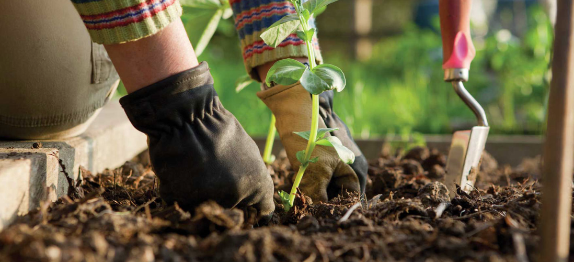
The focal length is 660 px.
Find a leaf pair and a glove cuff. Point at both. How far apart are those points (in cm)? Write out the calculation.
Leaf pair: at (307, 76), depth: about 66.8 cm
Glove cuff: at (172, 99), depth: about 67.7 cm
Gap in the image plane: about 14.1 cm
Depth gap = 67.7 - 66.8 = 0.9 cm
Straight-line distance = sqrt(gap in the image plane^2 + depth gap^2) = sqrt(14.1^2 + 0.9^2) = 14.1 cm
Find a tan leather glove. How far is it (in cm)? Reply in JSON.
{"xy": [328, 160], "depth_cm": 79.6}
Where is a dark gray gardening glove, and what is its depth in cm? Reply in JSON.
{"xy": [199, 144], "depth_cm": 68.1}
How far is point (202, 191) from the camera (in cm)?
67.7
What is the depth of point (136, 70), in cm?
68.3
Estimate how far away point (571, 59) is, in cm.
52.1
